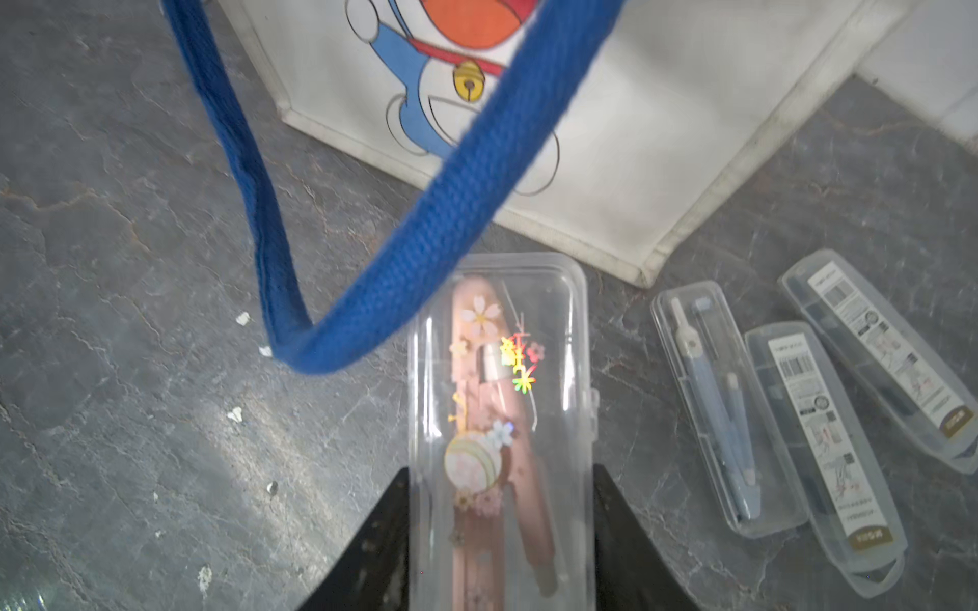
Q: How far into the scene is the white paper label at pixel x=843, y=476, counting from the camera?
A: about 7.9 in
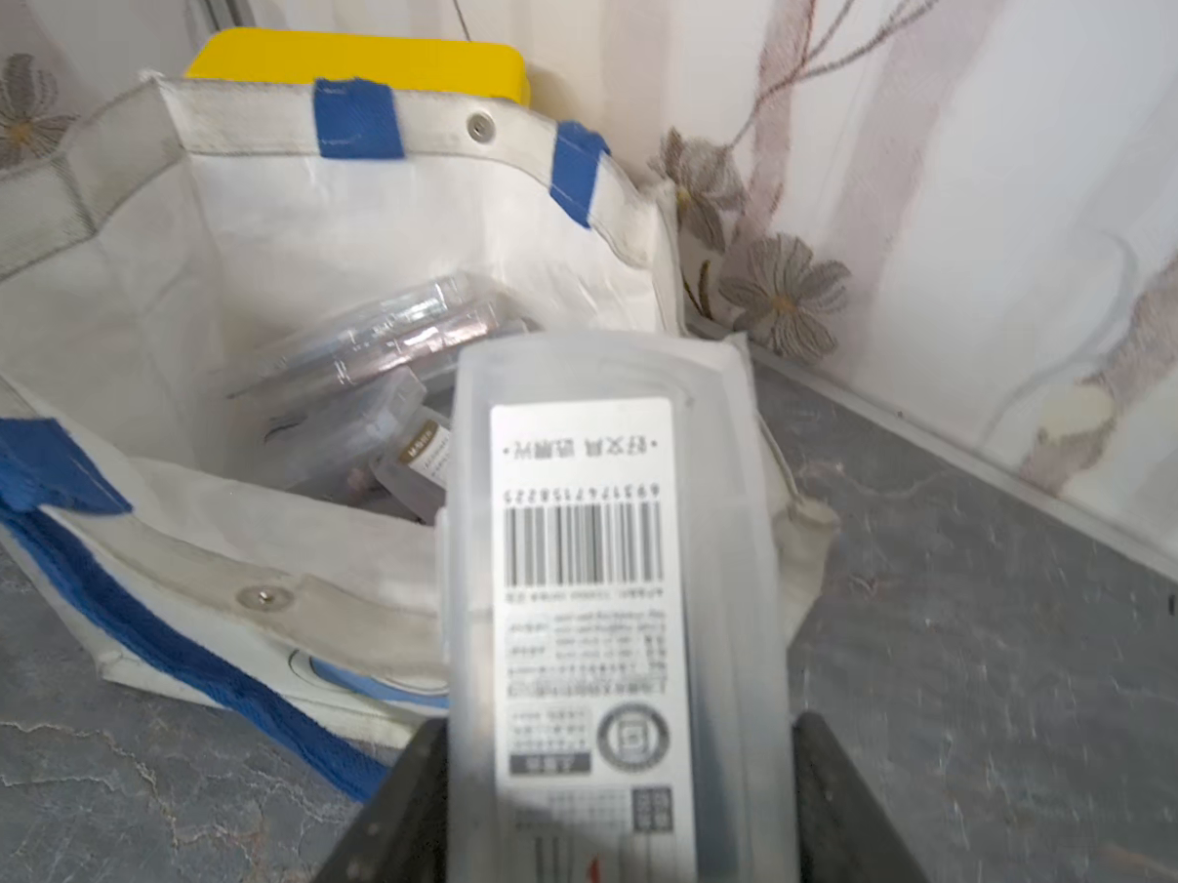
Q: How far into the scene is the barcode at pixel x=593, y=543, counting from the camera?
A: about 3.0 in
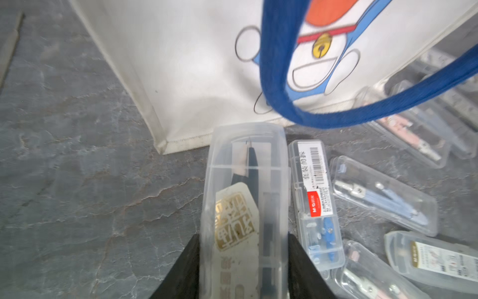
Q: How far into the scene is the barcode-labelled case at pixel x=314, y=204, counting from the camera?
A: about 6.9 in
